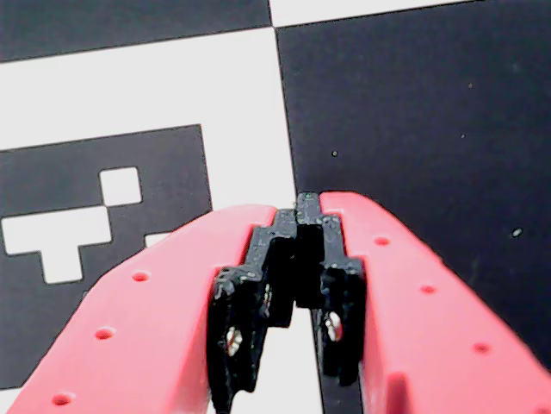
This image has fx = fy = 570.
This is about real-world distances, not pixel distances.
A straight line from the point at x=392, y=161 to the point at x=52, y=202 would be 7.1 cm long.
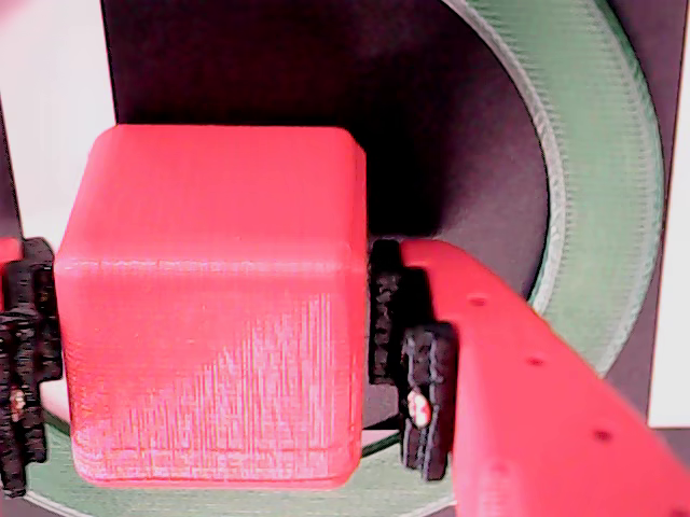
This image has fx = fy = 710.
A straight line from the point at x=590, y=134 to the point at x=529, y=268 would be 1.3 cm long.
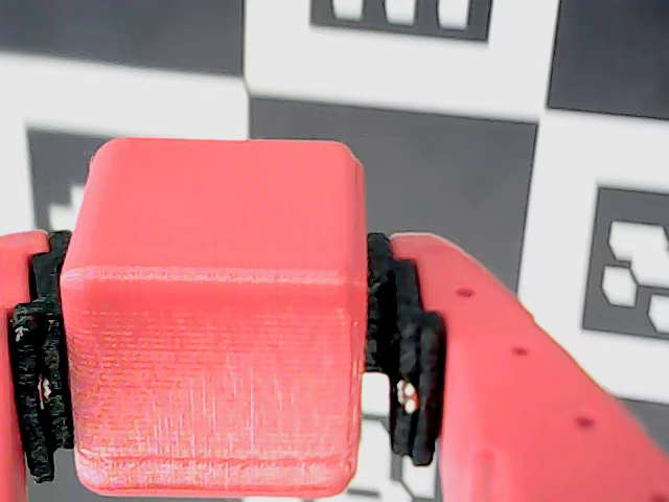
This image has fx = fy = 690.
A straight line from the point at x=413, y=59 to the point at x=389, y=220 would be 4.2 cm long.
